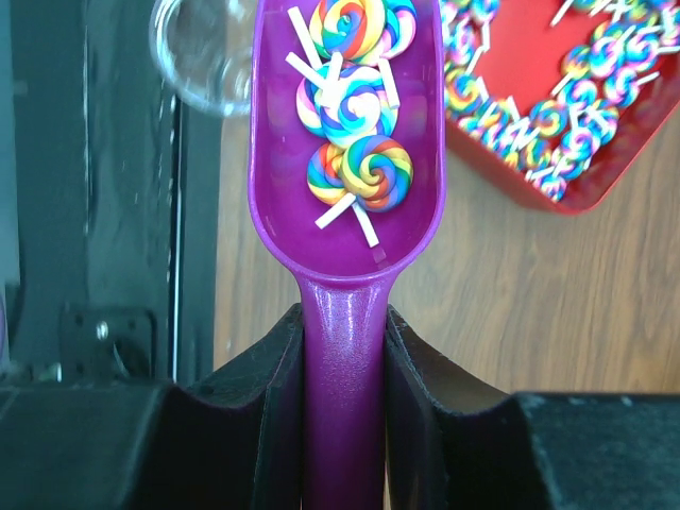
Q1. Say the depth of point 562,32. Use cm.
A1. approximately 30.5 cm

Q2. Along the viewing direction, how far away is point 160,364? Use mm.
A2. approximately 338 mm

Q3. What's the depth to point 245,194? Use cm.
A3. approximately 32.0 cm

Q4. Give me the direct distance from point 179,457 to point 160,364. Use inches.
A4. approximately 13.0 in

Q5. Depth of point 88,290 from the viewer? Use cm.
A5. approximately 32.2 cm

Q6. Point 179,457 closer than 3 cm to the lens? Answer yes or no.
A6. no

